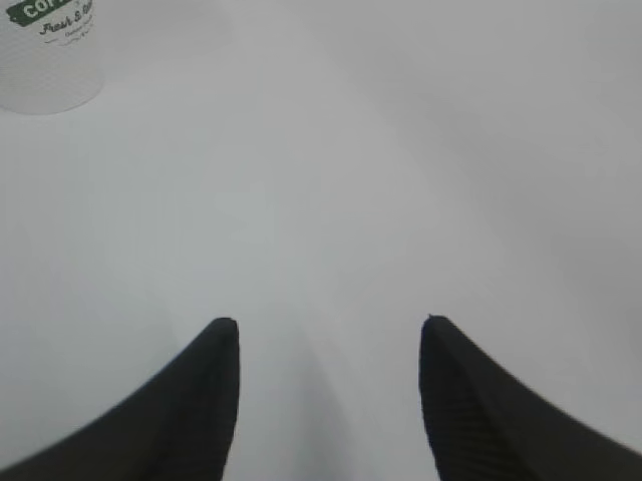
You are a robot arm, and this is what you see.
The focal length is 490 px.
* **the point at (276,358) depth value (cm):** 18.6
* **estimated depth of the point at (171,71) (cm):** 29.0
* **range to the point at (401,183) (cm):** 25.2
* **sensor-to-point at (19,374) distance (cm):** 17.2
